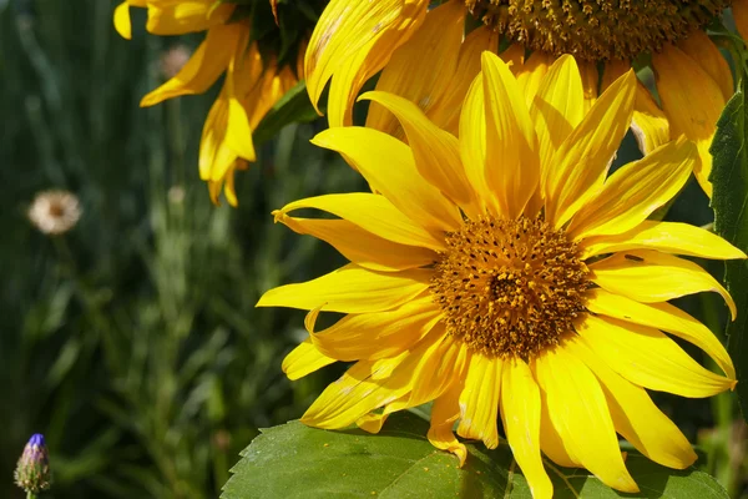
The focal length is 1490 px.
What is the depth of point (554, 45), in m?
0.516
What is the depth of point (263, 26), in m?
0.577
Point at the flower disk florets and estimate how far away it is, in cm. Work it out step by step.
Location: (510, 286)
Edge pixels: (431, 281), (584, 292)
Size in pixels = √((584 - 431)² + (292 - 281)²) = 153 px
Physical size ≈ 5.3 cm
Depth = focal length × physical size / size in pixels = 1490 × 5.3 / 153 = 51.6 cm
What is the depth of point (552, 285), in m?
0.514
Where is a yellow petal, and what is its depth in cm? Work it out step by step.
Location: (350, 291)
Edge pixels: (257, 302), (428, 283)
Size in pixels = √((428 - 257)² + (302 - 283)²) = 172 px
Physical size ≈ 5.9 cm
Depth = focal length × physical size / size in pixels = 1490 × 5.9 / 172 = 51.1 cm
